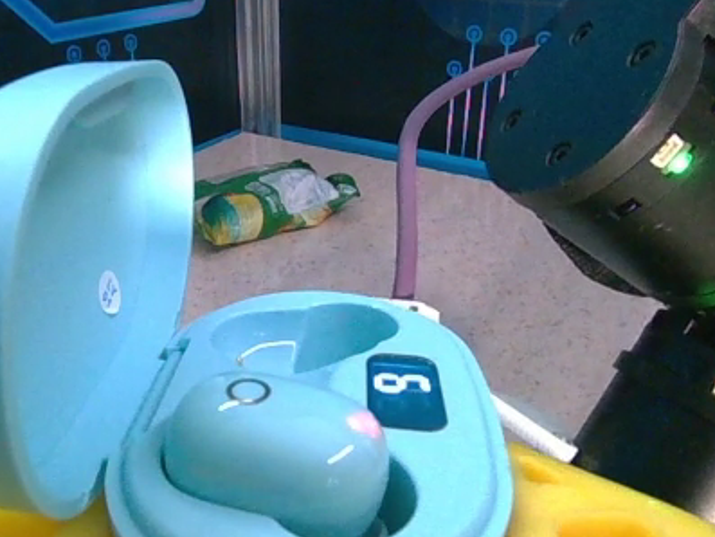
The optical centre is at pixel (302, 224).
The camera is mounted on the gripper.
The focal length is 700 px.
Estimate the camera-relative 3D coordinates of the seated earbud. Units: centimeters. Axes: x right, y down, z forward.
(-0.2, 1.9, 6.0)
